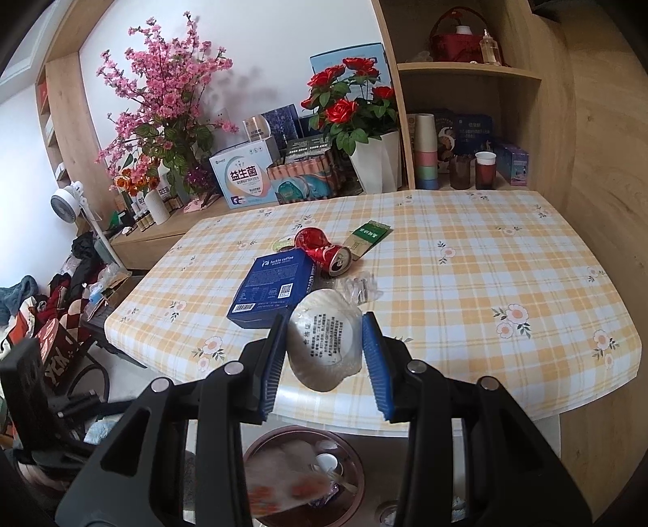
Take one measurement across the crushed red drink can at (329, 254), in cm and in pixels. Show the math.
Physical size ≈ 11.1 cm
Opposite edges: (300, 230), (347, 269)
Size in pixels = sqrt((347 - 300)^2 + (269 - 230)^2) = 61 px
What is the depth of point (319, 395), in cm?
27.5
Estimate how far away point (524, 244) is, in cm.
37.9
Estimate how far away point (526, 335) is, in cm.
24.7
